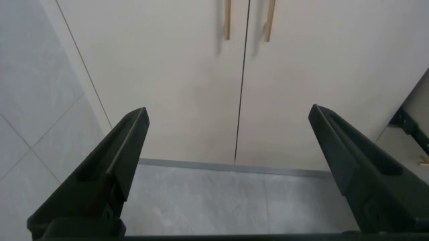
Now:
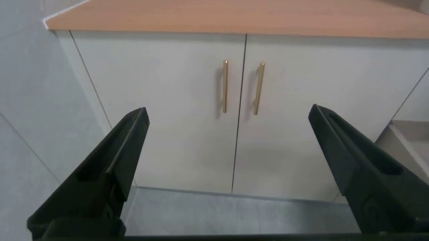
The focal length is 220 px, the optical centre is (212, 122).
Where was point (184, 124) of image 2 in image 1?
[177, 65]
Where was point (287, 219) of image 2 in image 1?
[298, 197]
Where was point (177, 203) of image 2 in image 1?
[172, 179]
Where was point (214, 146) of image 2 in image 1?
[214, 97]
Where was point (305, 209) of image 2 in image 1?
[319, 186]
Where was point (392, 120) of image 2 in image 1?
out of view
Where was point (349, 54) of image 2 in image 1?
out of view
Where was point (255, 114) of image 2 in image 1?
[267, 41]
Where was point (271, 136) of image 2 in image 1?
[284, 79]
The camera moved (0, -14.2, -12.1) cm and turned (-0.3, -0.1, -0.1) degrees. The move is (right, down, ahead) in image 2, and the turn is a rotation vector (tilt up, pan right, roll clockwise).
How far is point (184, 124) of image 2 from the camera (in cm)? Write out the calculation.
Same point in image 1: (177, 65)
Lens distortion: small
Corrected for the turn = (177, 65) rotated by (0.3, 0.1, 0.1) degrees = (177, 64)
Parallax in y = 64 - 124 = -60 px
Pixels from centre = 64 - 122 = -58 px
Depth = (focal length * move down - pixels from centre * move ahead) / parallax = (220 * (-14.2) - (-58) * (-12.1)) / (-60) = (-3124 - 701.8) / (-60) = -3825.8 / (-60) = 63.8 cm
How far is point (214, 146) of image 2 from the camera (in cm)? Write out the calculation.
Same point in image 1: (214, 97)
Lens distortion: small
Corrected for the turn = (214, 97) rotated by (0.3, 0.1, 0.1) degrees = (214, 96)
Parallax in y = 96 - 146 = -50 px
Pixels from centre = 96 - 122 = -26 px
Depth = (focal length * move down - pixels from centre * move ahead) / parallax = (220 * (-14.2) - (-26) * (-12.1)) / (-50) = (-3124 - 314.6) / (-50) = -3438.6 / (-50) = 68.8 cm
